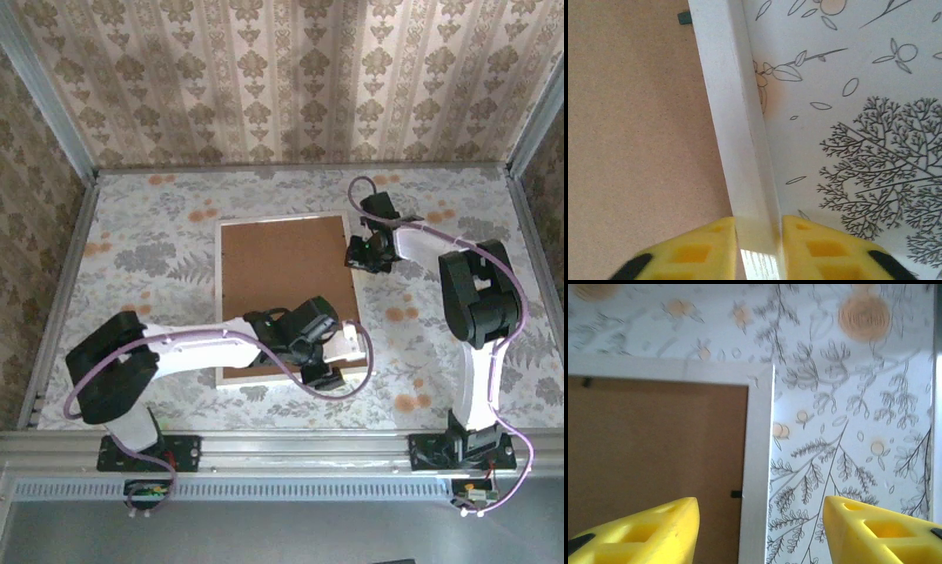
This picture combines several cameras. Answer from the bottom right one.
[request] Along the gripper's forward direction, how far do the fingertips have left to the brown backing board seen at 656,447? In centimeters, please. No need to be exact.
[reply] 6
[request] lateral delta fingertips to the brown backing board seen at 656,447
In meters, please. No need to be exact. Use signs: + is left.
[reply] 0.07
